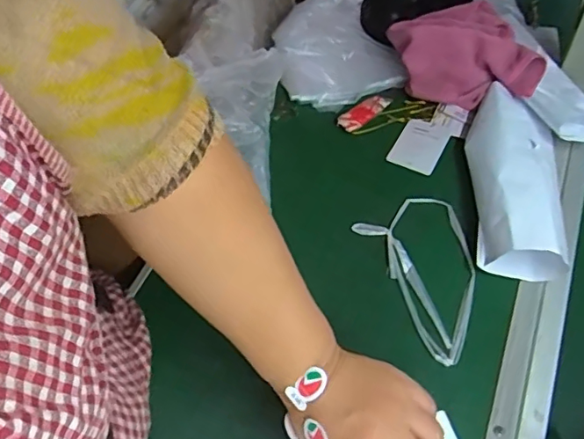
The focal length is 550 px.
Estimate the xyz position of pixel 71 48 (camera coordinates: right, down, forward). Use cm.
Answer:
(-10.2, -7.9, 25.0)

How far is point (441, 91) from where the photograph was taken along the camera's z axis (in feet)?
2.046

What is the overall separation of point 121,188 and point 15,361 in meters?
0.124

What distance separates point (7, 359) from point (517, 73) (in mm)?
558

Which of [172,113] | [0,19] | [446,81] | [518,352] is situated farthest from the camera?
[446,81]

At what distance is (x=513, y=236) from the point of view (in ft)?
1.553

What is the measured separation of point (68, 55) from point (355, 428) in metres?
0.277

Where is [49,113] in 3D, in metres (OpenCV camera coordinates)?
(-0.115, -0.050, 0.256)

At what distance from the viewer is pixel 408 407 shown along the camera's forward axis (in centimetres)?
37.8

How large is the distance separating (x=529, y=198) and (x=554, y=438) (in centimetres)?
20.0

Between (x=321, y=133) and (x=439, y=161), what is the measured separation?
0.451ft

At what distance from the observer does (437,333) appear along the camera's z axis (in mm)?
470

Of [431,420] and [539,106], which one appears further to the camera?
[539,106]

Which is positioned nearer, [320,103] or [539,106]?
[539,106]

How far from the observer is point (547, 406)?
16.80 inches

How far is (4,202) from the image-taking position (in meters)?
0.220

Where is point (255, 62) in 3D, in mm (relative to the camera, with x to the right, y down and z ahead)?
(-39, -166, 576)

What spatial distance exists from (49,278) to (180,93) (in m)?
0.122

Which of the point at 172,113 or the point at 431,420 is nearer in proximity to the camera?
the point at 172,113

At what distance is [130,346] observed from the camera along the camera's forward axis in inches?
18.19

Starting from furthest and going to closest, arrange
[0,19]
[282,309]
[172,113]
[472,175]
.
[472,175] > [282,309] > [172,113] > [0,19]

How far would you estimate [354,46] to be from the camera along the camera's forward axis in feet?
2.254

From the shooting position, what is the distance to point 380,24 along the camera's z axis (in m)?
0.717
